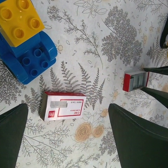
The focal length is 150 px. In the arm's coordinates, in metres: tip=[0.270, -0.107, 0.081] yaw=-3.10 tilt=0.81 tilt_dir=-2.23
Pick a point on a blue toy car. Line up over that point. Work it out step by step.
Blue toy car: pixel (17, 67)
Where the gripper would land: (39, 86)
Gap right in the picture ≈ -0.036 m
Gap up in the picture ≈ 0.035 m
Picture right, in the arm's axes = (cos(yaw), sin(yaw)) = (cos(-3.10), sin(-3.10)) = (-0.999, -0.042)
Picture up, in the arm's axes = (-sin(yaw), cos(yaw)) = (0.042, -0.999)
Move = gap right * picture right + gap up * picture up = -0.036 * (-0.999, -0.042) + 0.035 * (0.042, -0.999) = (0.037, -0.033) m
Target = tip + move = (0.270, -0.107) + (0.037, -0.033) = (0.307, -0.140) m
Length of the move = sqrt(0.037^2 + (-0.033)^2) = 0.050 m
Lined up already (within 0.02 m)? 0.050 >= 0.02, so no
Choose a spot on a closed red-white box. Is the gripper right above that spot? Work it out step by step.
Closed red-white box: pixel (63, 106)
Where the gripper would land: (39, 86)
Gap right in the picture ≈ 0.029 m
Gap up in the picture ≈ -0.029 m
Picture right, in the arm's axes = (cos(yaw), sin(yaw)) = (cos(-3.10), sin(-3.10)) = (-0.999, -0.042)
Picture up, in the arm's axes = (-sin(yaw), cos(yaw)) = (0.042, -0.999)
Move = gap right * picture right + gap up * picture up = 0.029 * (-0.999, -0.042) + (-0.029) * (0.042, -0.999) = (-0.030, 0.028) m
Target = tip + move = (0.270, -0.107) + (-0.030, 0.028) = (0.240, -0.079) m
Length of the move = sqrt((-0.030)^2 + 0.028^2) = 0.041 m
Lined up (within 0.02 m)? 0.041 >= 0.02, so no
